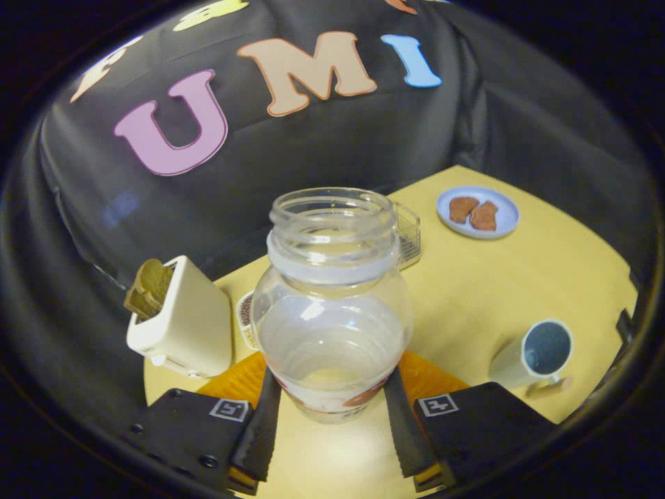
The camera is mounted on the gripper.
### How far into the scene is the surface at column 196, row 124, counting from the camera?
40.3 cm

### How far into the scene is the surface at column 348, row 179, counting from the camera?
64.4 cm

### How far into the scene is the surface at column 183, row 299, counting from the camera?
28.0 cm

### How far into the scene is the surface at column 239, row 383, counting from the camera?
8.3 cm

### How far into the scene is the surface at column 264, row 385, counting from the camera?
8.4 cm

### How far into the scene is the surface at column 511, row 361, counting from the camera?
16.6 cm

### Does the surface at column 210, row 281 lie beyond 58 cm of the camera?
nope

